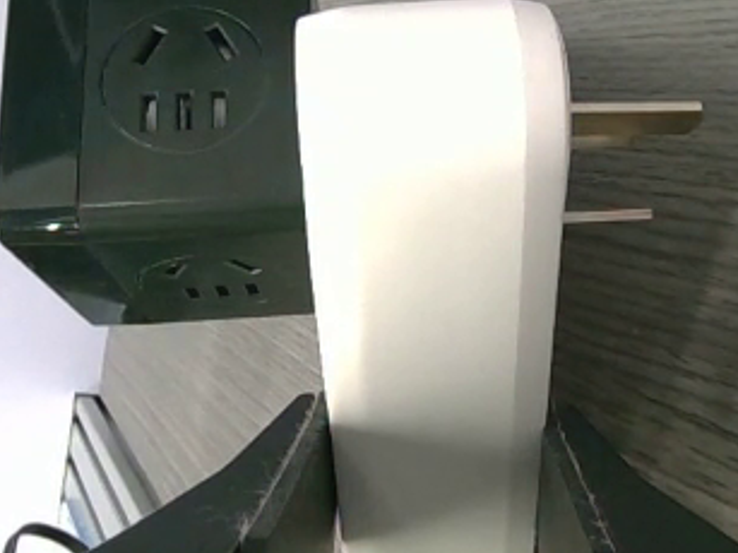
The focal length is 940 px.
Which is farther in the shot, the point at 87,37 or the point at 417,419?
the point at 87,37

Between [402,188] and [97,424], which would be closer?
[402,188]

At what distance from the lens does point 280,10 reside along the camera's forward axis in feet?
0.616

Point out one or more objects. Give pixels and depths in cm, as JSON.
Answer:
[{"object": "black cube adapter", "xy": [155, 126], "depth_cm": 17.9}, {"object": "white socket", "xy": [419, 390], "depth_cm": 12.5}]

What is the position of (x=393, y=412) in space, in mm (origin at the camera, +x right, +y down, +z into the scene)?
(3, 18, 127)

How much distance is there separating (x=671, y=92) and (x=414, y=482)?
0.083 metres

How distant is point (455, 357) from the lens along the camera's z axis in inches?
4.78

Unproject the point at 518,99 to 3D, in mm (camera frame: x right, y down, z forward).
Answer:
(17, -20, 107)

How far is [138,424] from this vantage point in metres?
0.496

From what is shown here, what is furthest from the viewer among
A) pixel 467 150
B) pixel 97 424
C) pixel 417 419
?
pixel 97 424

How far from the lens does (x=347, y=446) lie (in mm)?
132

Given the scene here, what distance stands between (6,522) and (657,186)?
0.586 metres

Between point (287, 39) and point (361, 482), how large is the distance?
0.298ft

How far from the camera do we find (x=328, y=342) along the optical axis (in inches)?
4.92

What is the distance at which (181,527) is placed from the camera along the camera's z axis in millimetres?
93

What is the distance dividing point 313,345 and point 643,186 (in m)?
0.152

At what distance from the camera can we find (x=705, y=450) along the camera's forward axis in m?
0.147

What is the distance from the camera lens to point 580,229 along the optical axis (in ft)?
0.600
